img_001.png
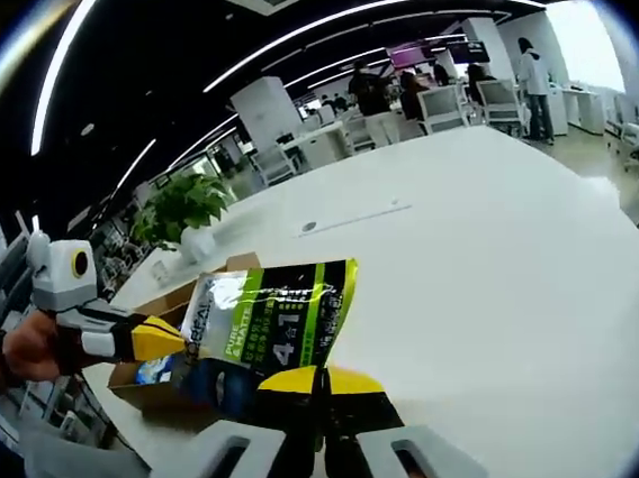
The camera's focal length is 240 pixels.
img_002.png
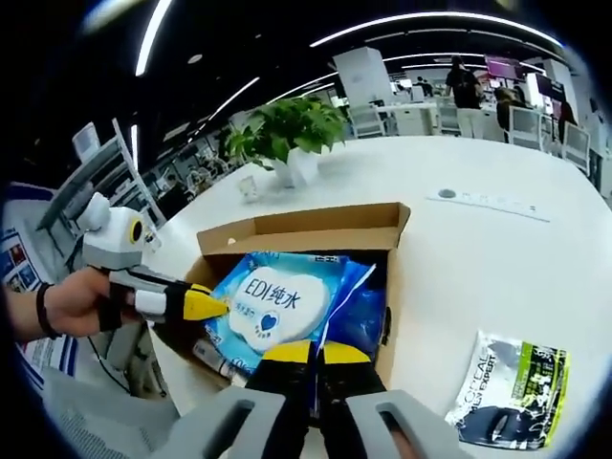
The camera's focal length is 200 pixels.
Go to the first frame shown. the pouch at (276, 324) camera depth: 15 cm
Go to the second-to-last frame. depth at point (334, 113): 520 cm
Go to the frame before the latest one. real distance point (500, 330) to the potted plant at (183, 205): 82 cm
